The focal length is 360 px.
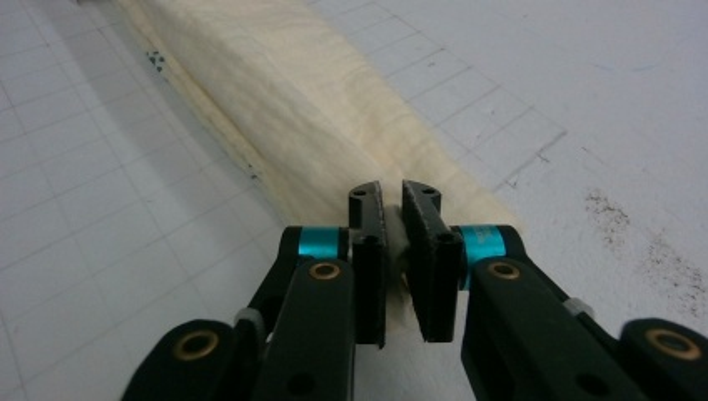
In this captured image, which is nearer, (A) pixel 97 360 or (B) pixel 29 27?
(A) pixel 97 360

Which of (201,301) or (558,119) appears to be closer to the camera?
(201,301)

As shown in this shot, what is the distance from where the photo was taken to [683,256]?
0.135 metres

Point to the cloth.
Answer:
(276, 76)

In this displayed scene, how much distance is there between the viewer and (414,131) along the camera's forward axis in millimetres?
135

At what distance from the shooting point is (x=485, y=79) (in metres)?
0.187

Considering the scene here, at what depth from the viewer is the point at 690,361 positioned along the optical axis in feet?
0.159

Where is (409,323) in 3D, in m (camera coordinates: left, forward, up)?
(-0.016, 0.106, -0.036)

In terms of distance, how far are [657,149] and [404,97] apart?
11.9 cm

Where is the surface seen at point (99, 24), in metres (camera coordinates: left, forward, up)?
(0.136, 0.193, 0.094)

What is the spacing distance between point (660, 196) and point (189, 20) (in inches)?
8.29

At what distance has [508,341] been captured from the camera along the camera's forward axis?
5.5 cm

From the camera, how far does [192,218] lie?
0.427 ft

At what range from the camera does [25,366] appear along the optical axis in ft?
0.329

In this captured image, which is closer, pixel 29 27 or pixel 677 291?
pixel 677 291

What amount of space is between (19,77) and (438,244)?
0.669 ft

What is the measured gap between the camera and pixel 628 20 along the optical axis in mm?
232
